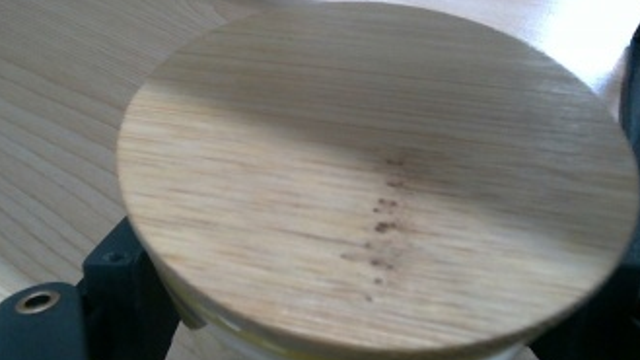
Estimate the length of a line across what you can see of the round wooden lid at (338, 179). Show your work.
Real size ≈ 5.3 cm
Edge pixels: (134, 96), (597, 284)
Size in the image = √((597 − 134)² + (284 − 96)²) = 500 px
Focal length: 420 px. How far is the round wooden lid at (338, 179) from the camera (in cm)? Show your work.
Distance = focal length × real size ÷ size in the image = 420 × 5.3 ÷ 500 = 4.5 cm
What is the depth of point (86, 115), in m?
0.191
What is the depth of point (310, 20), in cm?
6.5
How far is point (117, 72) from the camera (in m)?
0.214
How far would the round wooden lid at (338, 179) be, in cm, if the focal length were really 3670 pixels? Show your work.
Distance = focal length × real size ÷ size in the image = 3670 × 5.3 ÷ 500 = 38.9 cm
